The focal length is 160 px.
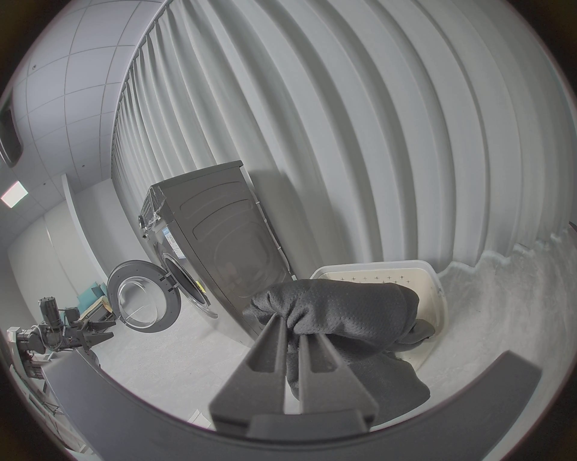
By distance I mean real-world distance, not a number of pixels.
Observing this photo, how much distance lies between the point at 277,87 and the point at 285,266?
887mm

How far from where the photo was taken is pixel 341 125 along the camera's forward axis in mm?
531

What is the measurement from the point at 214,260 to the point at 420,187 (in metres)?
0.861

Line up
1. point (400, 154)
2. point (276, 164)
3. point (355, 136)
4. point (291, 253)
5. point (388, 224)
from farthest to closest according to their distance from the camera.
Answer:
1. point (291, 253)
2. point (276, 164)
3. point (388, 224)
4. point (355, 136)
5. point (400, 154)

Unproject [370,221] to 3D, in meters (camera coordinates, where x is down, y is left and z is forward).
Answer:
(-0.042, -0.382, 0.678)

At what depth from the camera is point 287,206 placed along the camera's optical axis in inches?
33.87

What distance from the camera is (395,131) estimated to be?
1.525 ft

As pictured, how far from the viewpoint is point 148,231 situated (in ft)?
1.733

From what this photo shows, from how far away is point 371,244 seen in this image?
705 mm

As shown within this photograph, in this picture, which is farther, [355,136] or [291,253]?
[291,253]

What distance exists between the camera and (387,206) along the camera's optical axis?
0.611m

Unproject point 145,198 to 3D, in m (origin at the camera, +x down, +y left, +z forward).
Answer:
(-0.104, 0.468, 0.393)

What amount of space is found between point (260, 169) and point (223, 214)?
0.359 metres

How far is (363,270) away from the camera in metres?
0.476

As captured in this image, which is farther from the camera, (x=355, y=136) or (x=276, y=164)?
(x=276, y=164)

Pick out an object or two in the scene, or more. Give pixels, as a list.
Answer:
- black garment [349, 311]
- open door [145, 294]
- cream laundry basket [433, 283]

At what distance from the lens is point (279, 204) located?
2.779ft

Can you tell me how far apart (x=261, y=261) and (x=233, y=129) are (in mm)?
678
